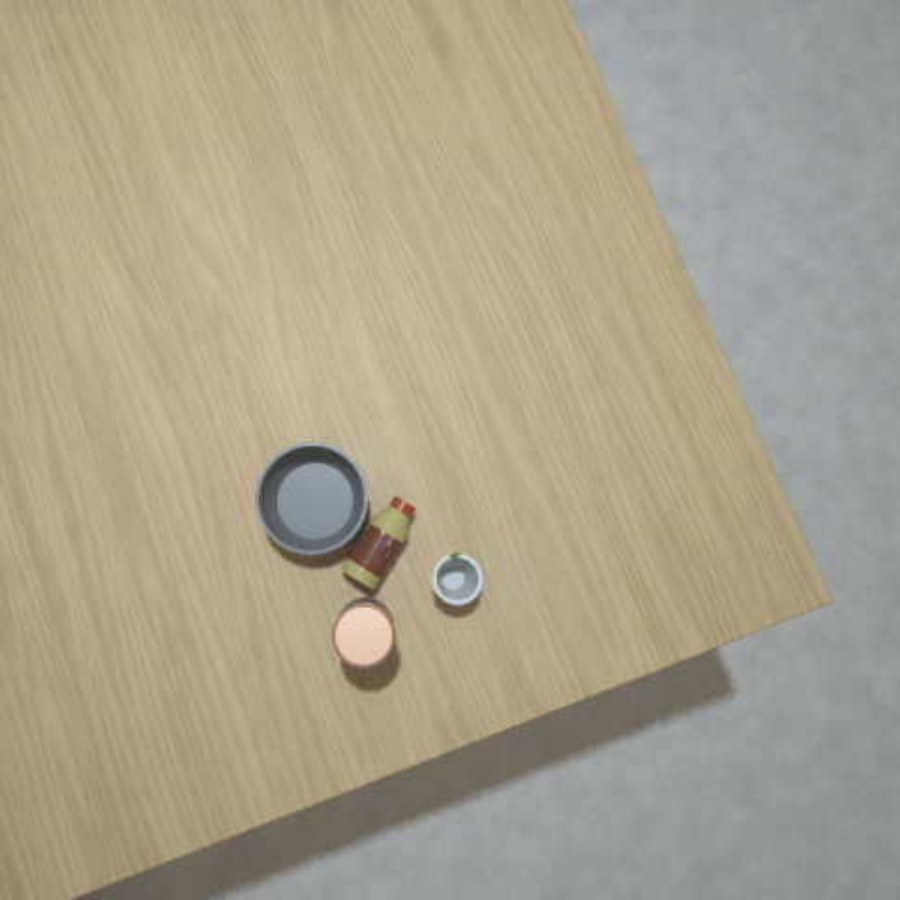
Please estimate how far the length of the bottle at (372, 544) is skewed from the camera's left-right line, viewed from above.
59°
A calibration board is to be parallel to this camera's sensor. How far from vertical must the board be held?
80°
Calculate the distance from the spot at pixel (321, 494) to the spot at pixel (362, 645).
8 inches
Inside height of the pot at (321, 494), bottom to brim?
2 inches
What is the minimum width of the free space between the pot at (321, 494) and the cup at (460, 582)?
4 inches
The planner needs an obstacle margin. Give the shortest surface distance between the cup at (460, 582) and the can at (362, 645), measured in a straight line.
2 inches
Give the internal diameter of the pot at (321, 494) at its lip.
5 inches
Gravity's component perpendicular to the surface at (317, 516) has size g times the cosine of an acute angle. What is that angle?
0°
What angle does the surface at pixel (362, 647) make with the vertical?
90°
